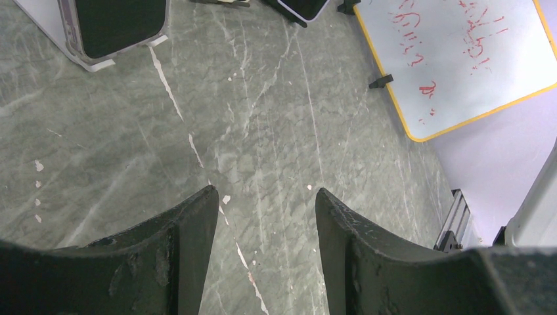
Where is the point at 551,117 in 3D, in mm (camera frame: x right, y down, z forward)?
(554, -86, 569)

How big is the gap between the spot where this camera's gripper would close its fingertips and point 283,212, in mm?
141

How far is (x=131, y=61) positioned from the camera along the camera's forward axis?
0.219 meters

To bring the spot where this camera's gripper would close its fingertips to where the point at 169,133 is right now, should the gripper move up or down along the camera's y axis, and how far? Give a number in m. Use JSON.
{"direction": "up", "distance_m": 0.038}

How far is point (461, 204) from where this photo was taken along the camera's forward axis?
2.287 ft

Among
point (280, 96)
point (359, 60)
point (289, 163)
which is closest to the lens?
point (289, 163)

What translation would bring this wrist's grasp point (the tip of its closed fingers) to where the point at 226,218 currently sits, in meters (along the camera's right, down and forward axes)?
(-0.037, 0.033, 0.090)

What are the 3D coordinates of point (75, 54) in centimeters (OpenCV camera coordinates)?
(-12.1, -6.3, 16.8)

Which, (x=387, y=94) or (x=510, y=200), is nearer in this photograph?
(x=387, y=94)

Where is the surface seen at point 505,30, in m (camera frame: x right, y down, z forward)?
(0.390, -0.221, 0.480)

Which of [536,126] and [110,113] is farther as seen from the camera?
[536,126]

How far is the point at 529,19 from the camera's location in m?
0.475

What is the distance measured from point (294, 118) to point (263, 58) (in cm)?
7.8

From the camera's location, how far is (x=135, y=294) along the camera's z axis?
64mm

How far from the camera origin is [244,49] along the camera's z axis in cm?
31.1

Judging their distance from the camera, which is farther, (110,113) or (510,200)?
(510,200)

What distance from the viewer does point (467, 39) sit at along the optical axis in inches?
19.23

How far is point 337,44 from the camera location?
470 millimetres

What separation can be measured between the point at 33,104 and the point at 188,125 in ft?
0.331

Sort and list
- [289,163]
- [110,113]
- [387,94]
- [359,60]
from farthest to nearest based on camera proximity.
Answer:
[387,94], [359,60], [289,163], [110,113]

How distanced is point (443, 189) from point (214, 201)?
0.643 meters

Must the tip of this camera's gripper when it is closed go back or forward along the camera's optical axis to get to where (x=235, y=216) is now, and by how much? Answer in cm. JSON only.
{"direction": "forward", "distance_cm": 9.7}

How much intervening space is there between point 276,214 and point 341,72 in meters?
0.279

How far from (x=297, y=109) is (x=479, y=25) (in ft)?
1.286

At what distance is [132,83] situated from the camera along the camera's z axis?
0.707ft

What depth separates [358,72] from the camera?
49.6cm
